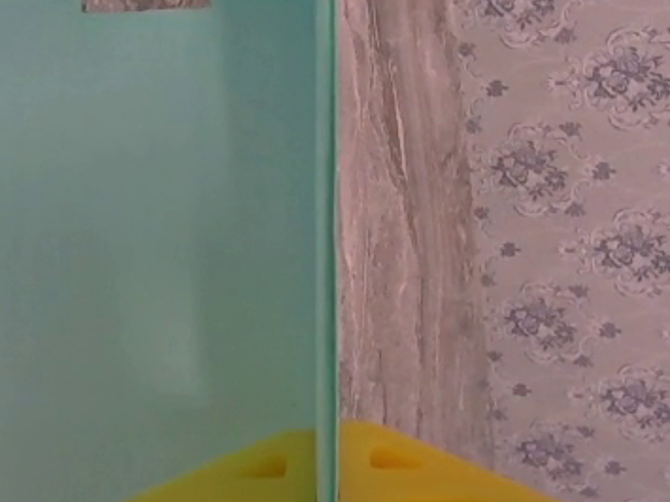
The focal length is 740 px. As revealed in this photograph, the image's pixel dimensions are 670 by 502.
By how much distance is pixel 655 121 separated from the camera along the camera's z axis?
1.480ft

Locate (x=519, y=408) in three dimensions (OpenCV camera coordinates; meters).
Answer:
(0.141, 0.120, 0.580)

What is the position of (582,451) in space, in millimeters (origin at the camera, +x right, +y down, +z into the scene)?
(186, 150, 573)

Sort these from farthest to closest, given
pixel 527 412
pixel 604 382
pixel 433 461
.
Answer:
1. pixel 527 412
2. pixel 604 382
3. pixel 433 461

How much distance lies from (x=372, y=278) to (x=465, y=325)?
15.3 cm

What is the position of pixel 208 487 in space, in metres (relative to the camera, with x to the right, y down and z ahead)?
(-0.013, 0.024, 0.077)

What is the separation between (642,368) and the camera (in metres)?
0.524

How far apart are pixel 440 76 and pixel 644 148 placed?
0.140 metres

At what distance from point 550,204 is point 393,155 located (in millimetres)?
175

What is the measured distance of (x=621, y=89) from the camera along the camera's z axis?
0.451 metres

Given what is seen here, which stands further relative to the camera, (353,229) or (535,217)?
(535,217)

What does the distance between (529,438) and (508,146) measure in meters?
0.236

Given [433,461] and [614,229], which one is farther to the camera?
[614,229]

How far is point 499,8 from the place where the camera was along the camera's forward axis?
46.1 centimetres

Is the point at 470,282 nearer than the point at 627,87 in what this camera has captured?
No

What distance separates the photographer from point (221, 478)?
7.9 centimetres

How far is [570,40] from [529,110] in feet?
0.171

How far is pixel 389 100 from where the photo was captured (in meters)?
0.364

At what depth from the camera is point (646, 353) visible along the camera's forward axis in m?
0.518

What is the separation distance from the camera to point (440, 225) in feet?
1.445

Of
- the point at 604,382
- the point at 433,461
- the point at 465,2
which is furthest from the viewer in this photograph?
the point at 604,382

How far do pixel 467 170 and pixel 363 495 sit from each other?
421 millimetres

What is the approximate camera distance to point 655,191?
46.9 centimetres
